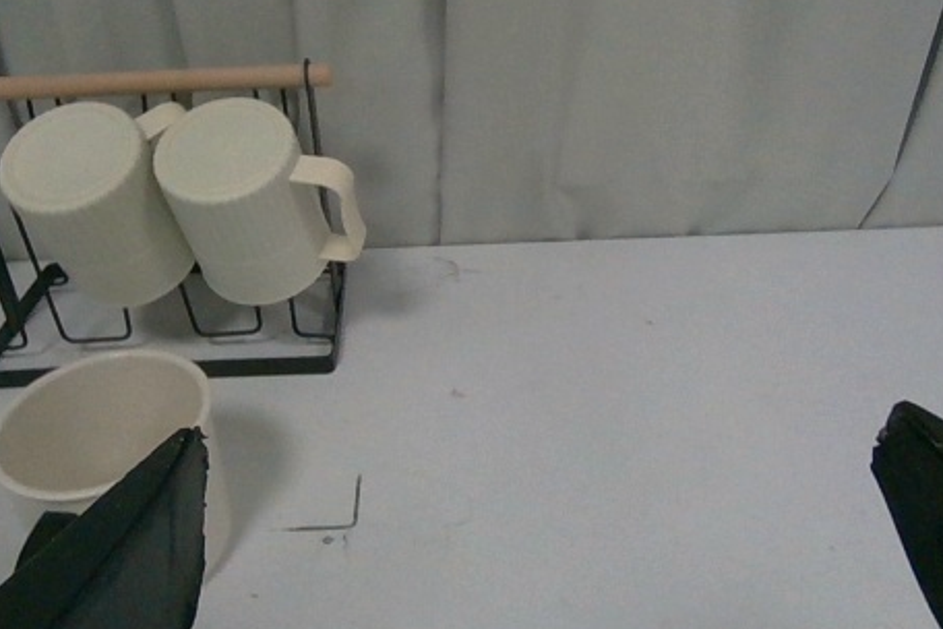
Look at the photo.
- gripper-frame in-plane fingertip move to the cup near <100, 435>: left 0.177 meters, down 0.213 meters
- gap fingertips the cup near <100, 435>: 0.359 meters
